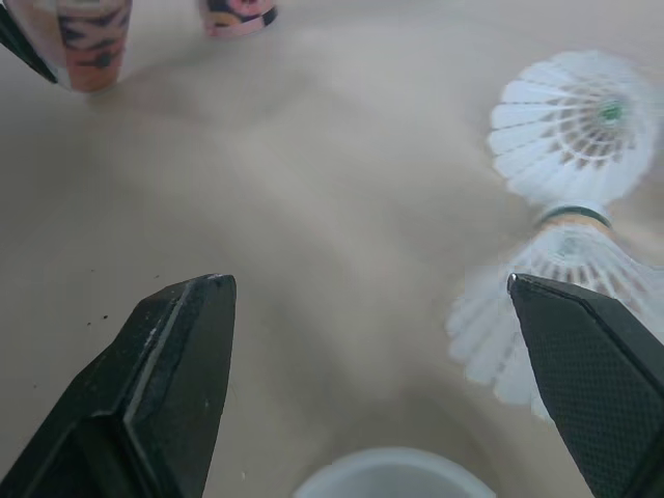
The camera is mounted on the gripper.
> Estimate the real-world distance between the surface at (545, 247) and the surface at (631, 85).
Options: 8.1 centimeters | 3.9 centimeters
8.1 centimeters
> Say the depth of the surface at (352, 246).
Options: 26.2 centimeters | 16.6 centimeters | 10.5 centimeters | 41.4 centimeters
16.6 centimeters
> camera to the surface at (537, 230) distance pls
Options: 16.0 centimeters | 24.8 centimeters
16.0 centimeters
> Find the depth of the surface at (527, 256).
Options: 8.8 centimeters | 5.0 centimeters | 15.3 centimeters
15.3 centimeters
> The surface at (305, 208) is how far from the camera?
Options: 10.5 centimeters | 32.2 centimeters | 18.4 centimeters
18.4 centimeters
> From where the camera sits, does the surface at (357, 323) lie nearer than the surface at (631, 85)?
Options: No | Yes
Yes
